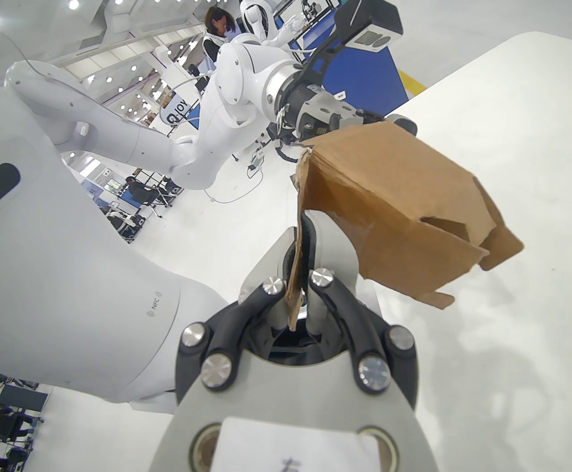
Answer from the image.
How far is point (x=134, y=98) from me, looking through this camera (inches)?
212.0 inches.
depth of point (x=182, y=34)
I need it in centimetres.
529.9 centimetres.
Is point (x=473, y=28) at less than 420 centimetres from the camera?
Yes.
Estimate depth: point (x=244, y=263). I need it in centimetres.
204.0 centimetres.
